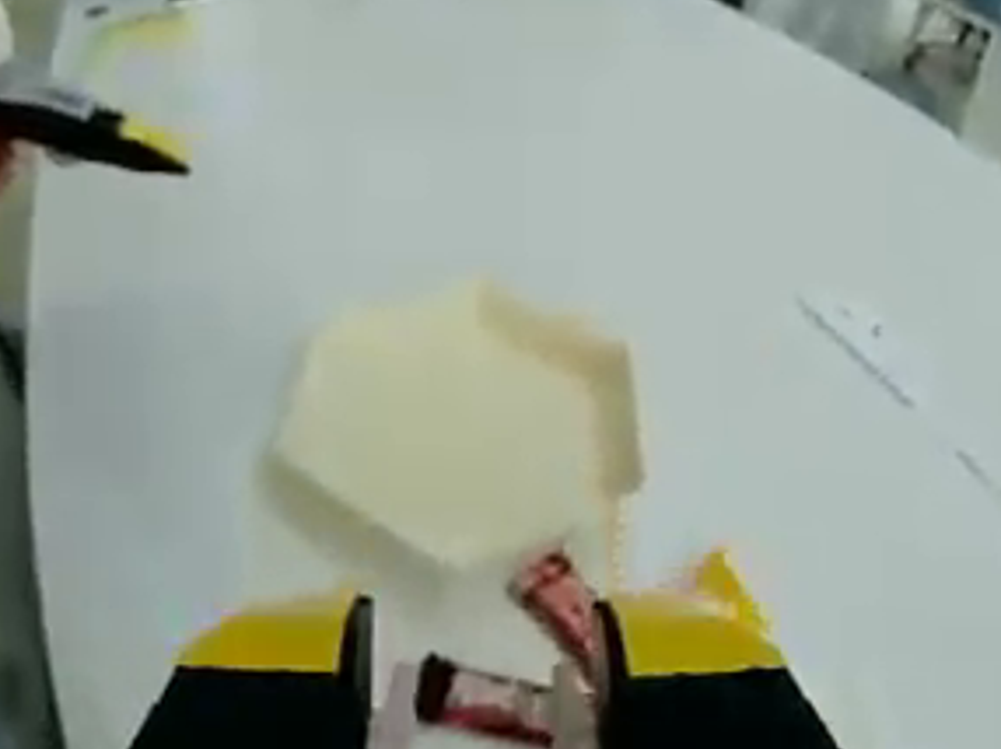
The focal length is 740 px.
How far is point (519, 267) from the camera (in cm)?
58.3
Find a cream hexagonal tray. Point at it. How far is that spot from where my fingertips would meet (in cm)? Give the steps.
Where the fingertips would meet: pixel (548, 581), depth ≈ 12.8 cm
Cream hexagonal tray: pixel (467, 421), depth ≈ 44.4 cm
Forward = object depth - fingertip depth = 44.4 - 12.8 = 31.6 cm
Right of the fingertips ≈ -2.3 cm
Down from the fingertips ≈ 3.1 cm
Total distance = √(forward² + right² + down²) = √(31.6² + (-2.3)² + 3.1²) = 31.8 cm
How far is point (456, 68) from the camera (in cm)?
91.6
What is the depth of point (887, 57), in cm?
278.0
